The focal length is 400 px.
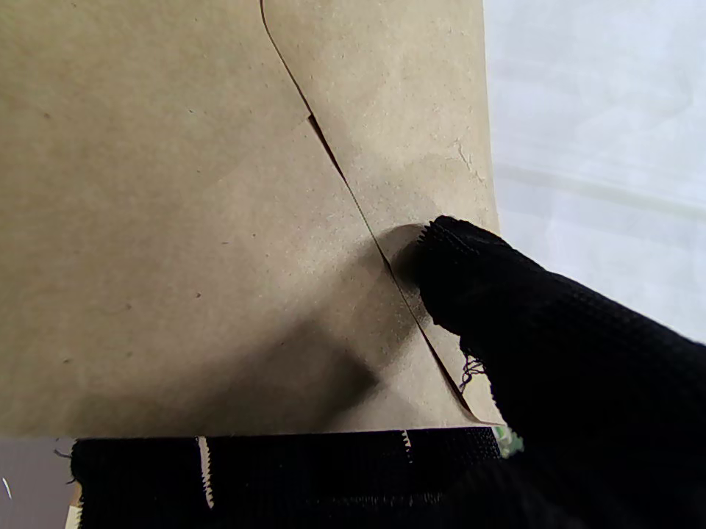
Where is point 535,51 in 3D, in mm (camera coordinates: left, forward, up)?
(-231, 504, 271)

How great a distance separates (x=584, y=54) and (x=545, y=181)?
0.165 m

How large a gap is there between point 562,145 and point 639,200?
132 millimetres

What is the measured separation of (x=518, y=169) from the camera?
52.9cm

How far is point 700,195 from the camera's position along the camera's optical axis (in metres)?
0.534

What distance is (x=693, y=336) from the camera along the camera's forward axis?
0.569 metres

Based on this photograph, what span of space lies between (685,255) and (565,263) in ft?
0.558

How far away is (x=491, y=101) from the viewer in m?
0.515

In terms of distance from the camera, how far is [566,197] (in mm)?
535

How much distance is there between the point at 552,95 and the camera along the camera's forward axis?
512 mm

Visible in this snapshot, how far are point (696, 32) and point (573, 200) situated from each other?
25.9 cm

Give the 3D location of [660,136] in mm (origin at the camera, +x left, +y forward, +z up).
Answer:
(-407, 520, 170)

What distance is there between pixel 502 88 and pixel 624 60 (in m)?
0.160

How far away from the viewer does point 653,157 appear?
20.67 inches

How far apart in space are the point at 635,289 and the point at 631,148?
0.639ft

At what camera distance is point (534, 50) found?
0.504 meters

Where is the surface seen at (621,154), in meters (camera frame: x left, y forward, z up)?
(-0.357, 0.524, 0.146)

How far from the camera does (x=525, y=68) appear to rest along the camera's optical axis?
507mm
